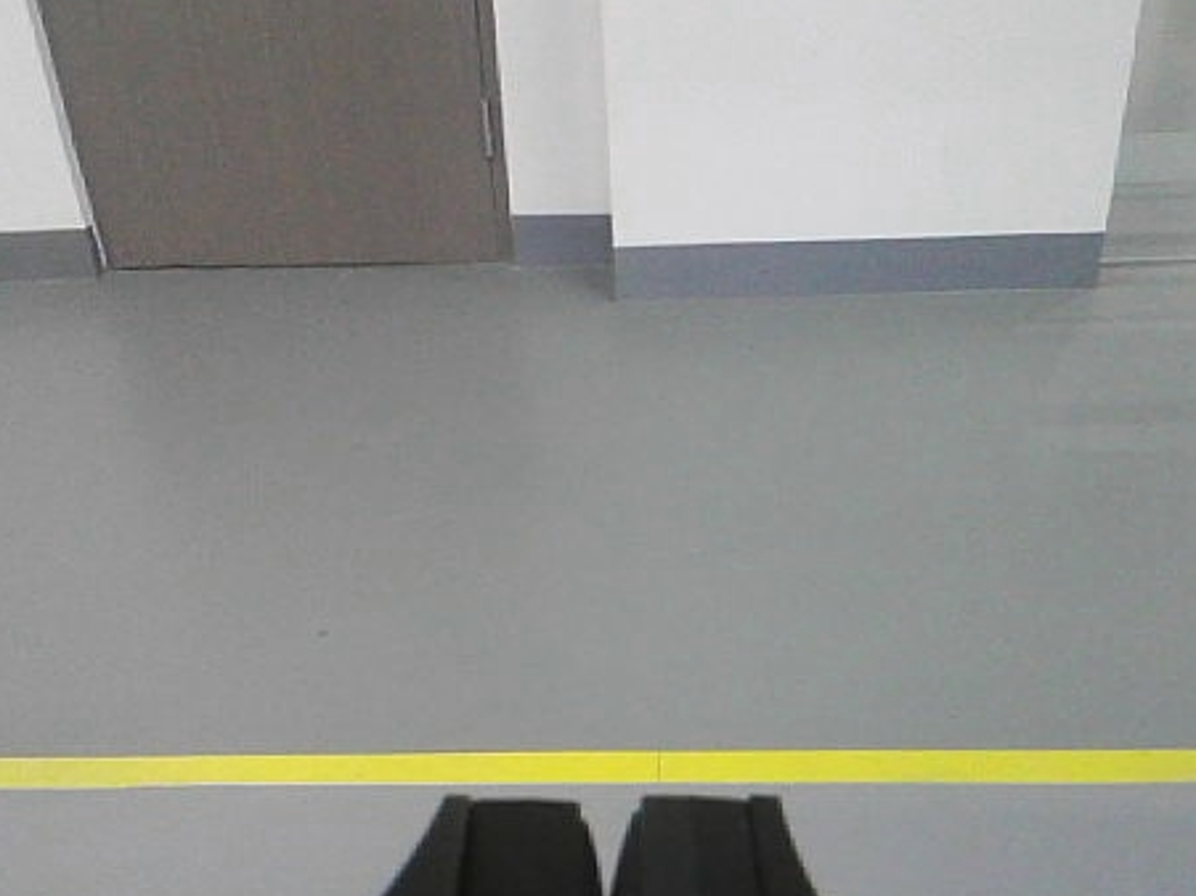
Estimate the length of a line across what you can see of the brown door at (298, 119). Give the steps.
True size ≈ 90.5 cm
Endpoints: (66, 123), (499, 117)
Size in the image = √((499 − 66)² + (123 − 117)²) = 433 px
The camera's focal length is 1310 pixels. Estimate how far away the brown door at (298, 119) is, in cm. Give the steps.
Distance = focal length × true size / size in the image = 1310 × 90.5 / 433 = 273.8 cm
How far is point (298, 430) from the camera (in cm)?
220.4
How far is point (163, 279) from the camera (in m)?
2.87
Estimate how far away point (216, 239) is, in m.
2.87
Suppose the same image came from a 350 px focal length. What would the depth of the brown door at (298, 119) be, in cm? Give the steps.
Distance = focal length × true size / size in the image = 350 × 90.5 / 433 = 73.2 cm
